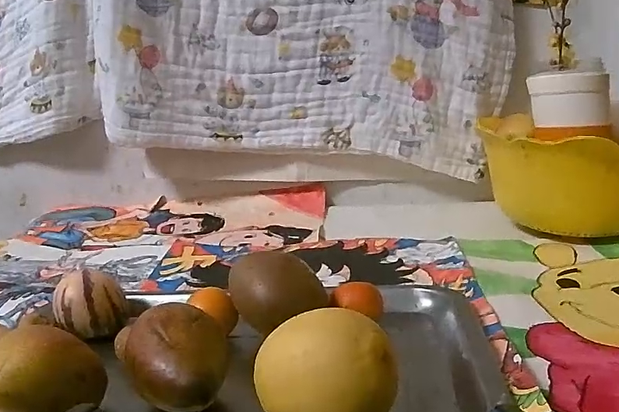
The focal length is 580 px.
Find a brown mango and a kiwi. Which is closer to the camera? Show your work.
Brown mango: pixel (177, 356), depth ≈ 25.5 cm
Kiwi: pixel (279, 291), depth ≈ 33.7 cm
Compare the depths: 25.5 < 33.7
Answer: brown mango
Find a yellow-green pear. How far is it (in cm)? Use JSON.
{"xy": [39, 387], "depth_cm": 24.0}
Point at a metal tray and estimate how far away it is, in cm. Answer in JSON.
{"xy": [454, 356], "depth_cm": 31.0}
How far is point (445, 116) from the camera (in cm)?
61.0
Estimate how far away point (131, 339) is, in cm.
27.0
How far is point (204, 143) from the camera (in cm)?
64.1
